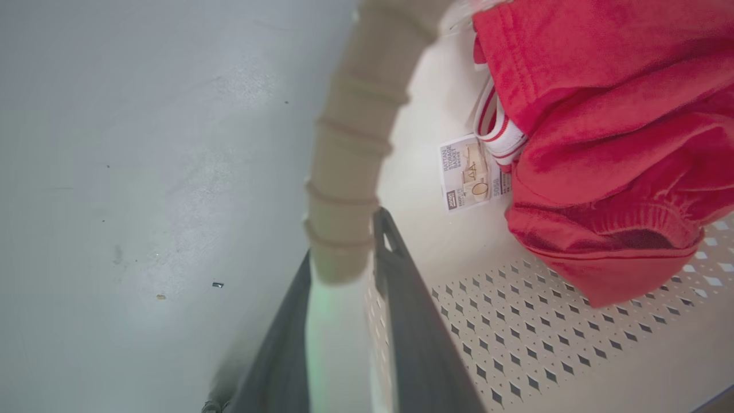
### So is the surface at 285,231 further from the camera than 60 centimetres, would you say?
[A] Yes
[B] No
B

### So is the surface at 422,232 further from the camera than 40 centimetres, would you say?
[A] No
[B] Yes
A

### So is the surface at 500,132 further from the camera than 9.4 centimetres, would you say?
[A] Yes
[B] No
A

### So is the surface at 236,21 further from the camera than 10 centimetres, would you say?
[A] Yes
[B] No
A

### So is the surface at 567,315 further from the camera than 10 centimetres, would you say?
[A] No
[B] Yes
B

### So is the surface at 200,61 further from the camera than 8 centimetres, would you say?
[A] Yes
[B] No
A

